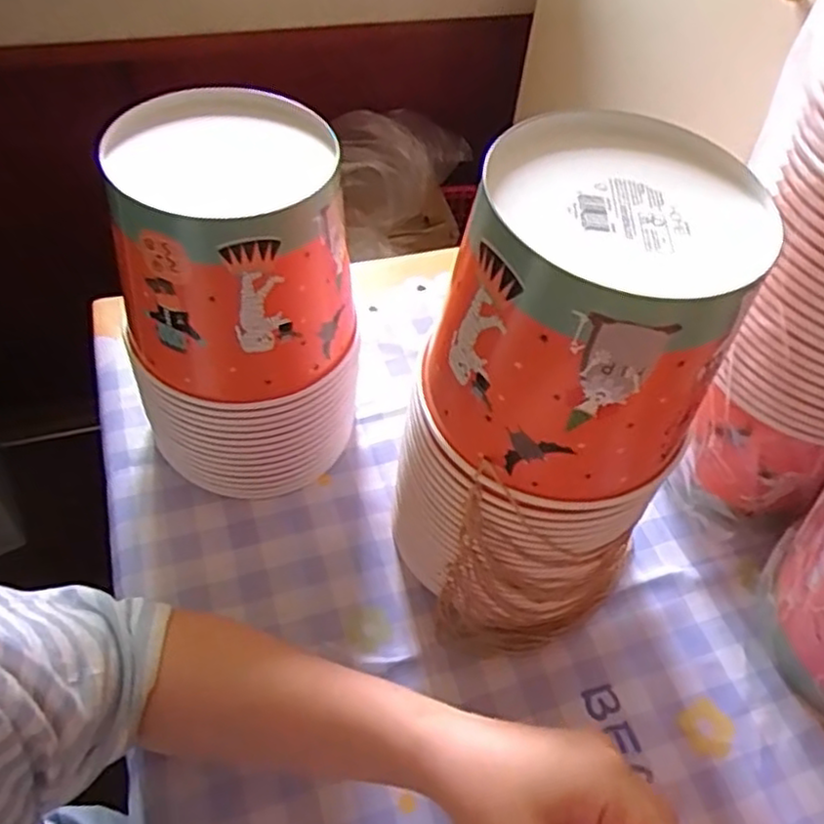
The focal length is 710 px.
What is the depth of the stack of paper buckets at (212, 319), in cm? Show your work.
Edges: (209, 87), (272, 497)
True size ≈ 27.9 cm
Apparent size = sqrt((272 - 209)^2 + (497 - 87)^2) = 415 px
Distance from the camera = focal length * true size / apparent size = 710 * 27.9 / 415 = 47.7 cm
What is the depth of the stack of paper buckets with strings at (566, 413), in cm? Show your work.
Edges: (692, 132), (449, 628)
True size ≈ 32.2 cm
Apparent size = sqrt((692 - 449)^2 + (628 - 132)^2) = 552 px
Distance from the camera = focal length * true size / apparent size = 710 * 32.2 / 552 = 41.4 cm
